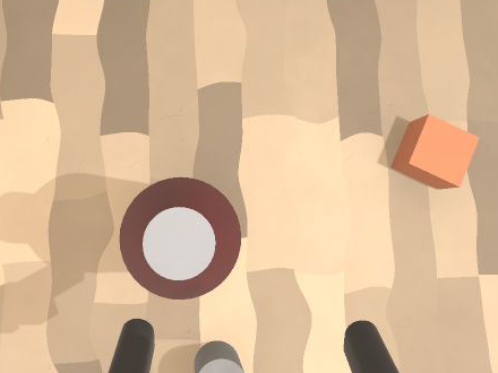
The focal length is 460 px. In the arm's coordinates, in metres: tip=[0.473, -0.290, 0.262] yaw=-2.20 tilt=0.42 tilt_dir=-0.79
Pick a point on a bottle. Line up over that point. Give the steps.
Bottle: at (180, 239)
Where the gripper would land: (213, 269)
Error right in the picture ≈ -0.024 m
Error up in the picture ≈ 0.032 m
Picture right, in the arm's axes = (cos(yaw), sin(yaw)) = (cos(-2.20), sin(-2.20)) = (-0.589, -0.808)
Picture up, in the arm's axes = (-sin(yaw), cos(yaw)) = (0.808, -0.589)
Move = error right × picture right + error up × picture up = -0.024 × (-0.589, -0.808) + 0.032 × (0.808, -0.589) = (0.040, 0.001) m
Target = tip + move = (0.473, -0.290) + (0.040, 0.001) = (0.513, -0.289) m
Distance to move = √(0.040² + 0.001²) = 0.040 m
Already lined up (within 0.02 m)? 0.040 ≥ 0.02, so no
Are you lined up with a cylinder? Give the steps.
Cylinder: at (217, 370)
Where the gripper would land: (213, 269)
Error right in the picture ≈ 0.001 m
Error up in the picture ≈ -0.060 m
Picture right, in the arm's axes = (cos(yaw), sin(yaw)) = (cos(-2.20), sin(-2.20)) = (-0.589, -0.808)
Picture up, in the arm's axes = (-sin(yaw), cos(yaw)) = (0.808, -0.589)
Move = error right × picture right + error up × picture up = 0.001 × (-0.589, -0.808) + (-0.060) × (0.808, -0.589) = (-0.049, 0.035) m
Target = tip + move = (0.473, -0.290) + (-0.049, 0.035) = (0.424, -0.255) m
Distance to move = √((-0.049)² + 0.035²) = 0.060 m
Lined up (within 0.02 m)? 0.060 ≥ 0.02, so no
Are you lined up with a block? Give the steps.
Block: at (435, 153)
Where the gripper would land: (213, 269)
Error right in the picture ≈ 0.164 m
Error up in the picture ≈ 0.089 m
Picture right, in the arm's axes = (cos(yaw), sin(yaw)) = (cos(-2.20), sin(-2.20)) = (-0.589, -0.808)
Picture up, in the arm's axes = (-sin(yaw), cos(yaw)) = (0.808, -0.589)
Move = error right × picture right + error up × picture up = 0.164 × (-0.589, -0.808) + 0.089 × (0.808, -0.589) = (-0.025, -0.185) m
Target = tip + move = (0.473, -0.290) + (-0.025, -0.185) = (0.448, -0.475) m
Distance to move = √((-0.025)² + (-0.185)²) = 0.187 m
Lined up (within 0.02 m)? 0.187 ≥ 0.02, so no
